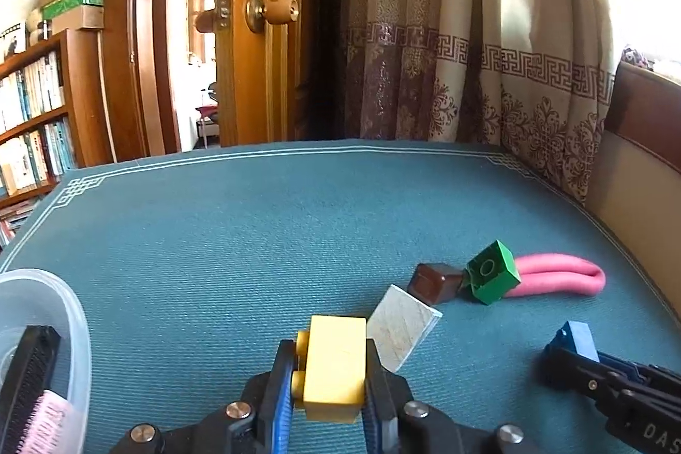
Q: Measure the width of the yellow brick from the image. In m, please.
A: 0.019 m.
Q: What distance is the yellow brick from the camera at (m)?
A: 0.098 m.
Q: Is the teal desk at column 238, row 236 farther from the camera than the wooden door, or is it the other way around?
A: The wooden door.
